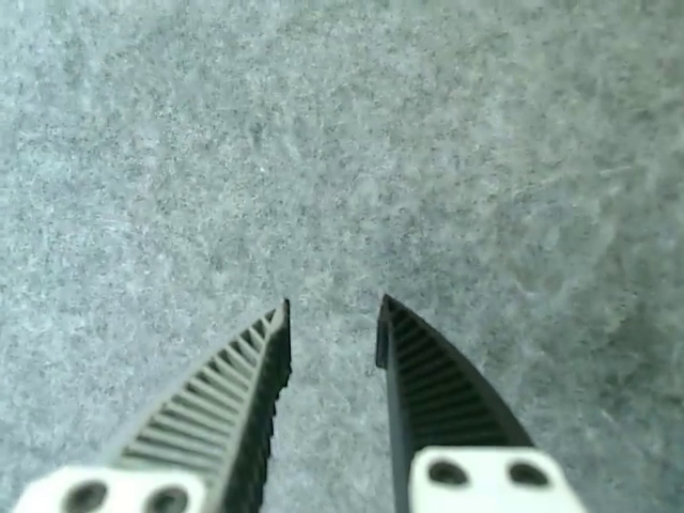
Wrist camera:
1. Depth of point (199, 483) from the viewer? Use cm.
7.2 centimetres
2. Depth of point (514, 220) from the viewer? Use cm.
15.9 centimetres
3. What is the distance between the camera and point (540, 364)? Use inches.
6.2 inches
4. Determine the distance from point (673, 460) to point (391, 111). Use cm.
14.4 centimetres
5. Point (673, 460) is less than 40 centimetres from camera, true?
Yes
